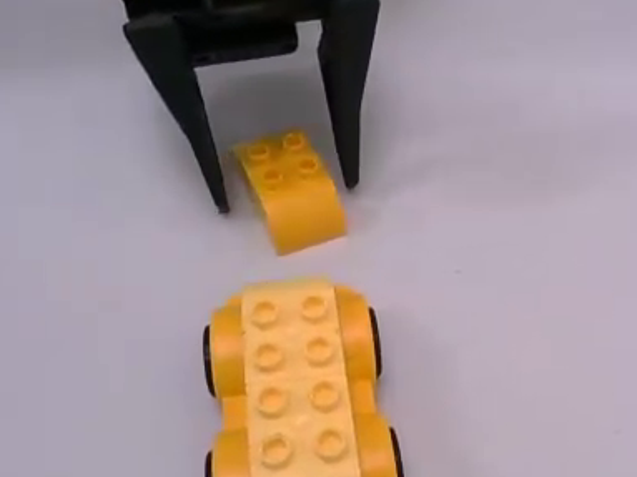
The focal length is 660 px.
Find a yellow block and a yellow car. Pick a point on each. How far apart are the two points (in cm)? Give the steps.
Yellow block: at (288, 178), depth ≈ 27.9 cm
Yellow car: at (303, 461), depth ≈ 18.9 cm
Offset in the image plane ≈ 9.9 cm
Depth offset = 27.9 - 18.9 = 9.0 cm
Distance = sqrt(offset in the image plane^2 + depth offset^2) = sqrt(9.9^2 + 9.0^2) = 13.4 cm
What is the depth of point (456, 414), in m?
0.244
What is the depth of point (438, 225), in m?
0.295
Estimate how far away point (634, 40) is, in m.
0.387
